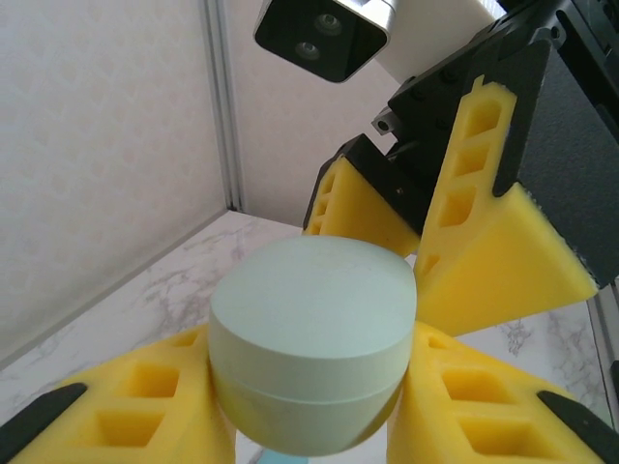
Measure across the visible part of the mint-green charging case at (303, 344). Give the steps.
Real size ≈ 3.4 cm
Edges: (209, 334), (409, 357)
Size in pixels = sqrt((409 - 209)^2 + (357 - 334)^2) = 201 px
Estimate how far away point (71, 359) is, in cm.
50.5
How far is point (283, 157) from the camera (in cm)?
82.8
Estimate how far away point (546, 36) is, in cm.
9.0
